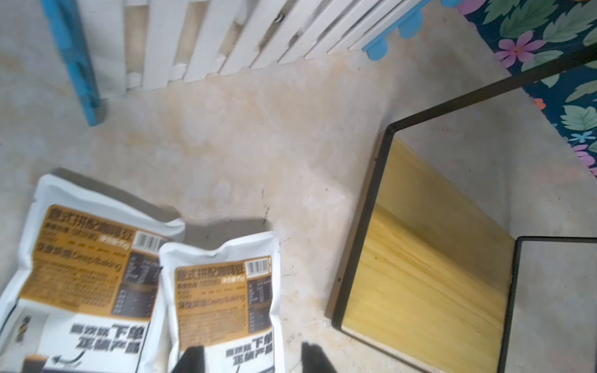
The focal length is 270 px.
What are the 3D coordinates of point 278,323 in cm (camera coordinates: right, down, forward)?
(-1.8, 11.0, 22.2)

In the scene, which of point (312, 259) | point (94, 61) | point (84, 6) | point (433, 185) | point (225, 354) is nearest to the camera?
point (84, 6)

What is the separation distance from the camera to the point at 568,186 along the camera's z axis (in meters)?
0.596

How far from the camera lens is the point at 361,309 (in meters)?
0.272

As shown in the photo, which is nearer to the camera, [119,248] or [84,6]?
[84,6]

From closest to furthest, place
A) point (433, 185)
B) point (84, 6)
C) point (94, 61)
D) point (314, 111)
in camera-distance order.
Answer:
point (84, 6) < point (94, 61) < point (314, 111) < point (433, 185)

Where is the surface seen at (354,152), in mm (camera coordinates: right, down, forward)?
(57, -33, 305)

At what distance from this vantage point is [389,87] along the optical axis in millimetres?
352

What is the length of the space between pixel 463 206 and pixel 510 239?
12.3 cm

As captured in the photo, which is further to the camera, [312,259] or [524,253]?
[524,253]

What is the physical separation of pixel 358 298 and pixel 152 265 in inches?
7.71

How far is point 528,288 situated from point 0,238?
63.7cm

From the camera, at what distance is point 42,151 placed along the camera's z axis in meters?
0.154

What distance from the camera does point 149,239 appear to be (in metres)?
0.171

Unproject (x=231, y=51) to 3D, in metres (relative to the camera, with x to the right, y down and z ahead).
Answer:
(-0.051, -0.094, 0.203)

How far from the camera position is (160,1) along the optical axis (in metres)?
0.125

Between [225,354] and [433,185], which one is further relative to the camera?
[433,185]

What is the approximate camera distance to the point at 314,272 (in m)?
0.256

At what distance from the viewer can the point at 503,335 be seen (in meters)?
0.402

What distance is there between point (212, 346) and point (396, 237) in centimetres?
21.9

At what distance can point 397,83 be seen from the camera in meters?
0.362

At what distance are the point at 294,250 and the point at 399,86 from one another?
0.792ft

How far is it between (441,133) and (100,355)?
0.431 metres
